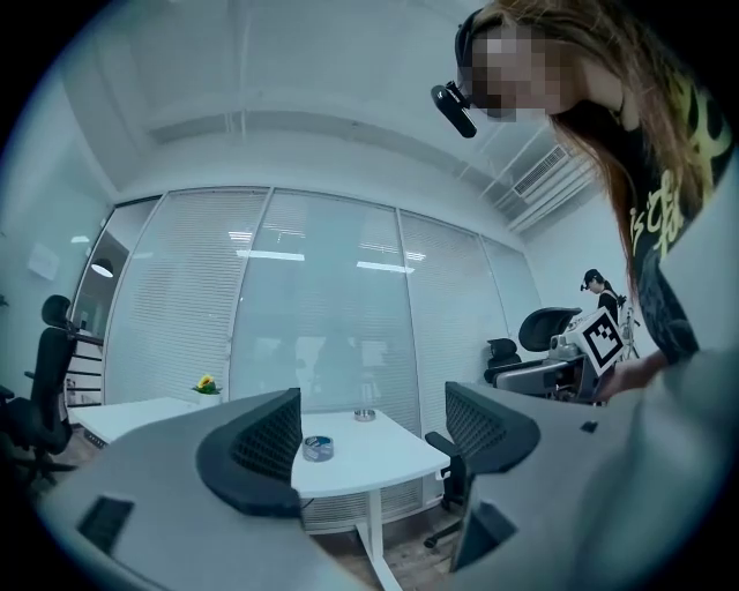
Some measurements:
the spot at pixel (441, 141) distance to camera (cm) = 156.6
closest to lens, the spot at pixel (321, 253) or the spot at pixel (230, 301) = spot at pixel (230, 301)
distance from camera to the spot at pixel (485, 357) (cm) = 119.6
greater camera distance (the spot at pixel (289, 277), the spot at pixel (482, 238)) = spot at pixel (482, 238)
the spot at pixel (298, 146) z distance from camera (cm) = 142.3
3D dist the spot at pixel (441, 141) to the spot at pixel (482, 238) (cm) = 126.8
